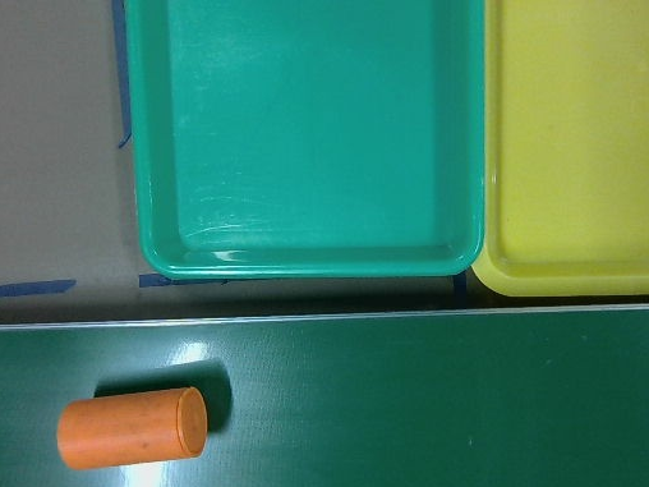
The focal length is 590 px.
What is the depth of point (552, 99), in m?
0.442
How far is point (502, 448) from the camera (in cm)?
40.3
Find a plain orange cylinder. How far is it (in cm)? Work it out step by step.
Location: (161, 425)
Endpoints: (128, 393), (135, 463)
Span in the image = √((135 - 128)² + (463 - 393)²) = 70 px
Physical span ≈ 4.5 cm
Depth = focal length × physical span / span in the image = 590 × 4.5 / 70 = 37.9 cm
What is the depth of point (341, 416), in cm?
40.4
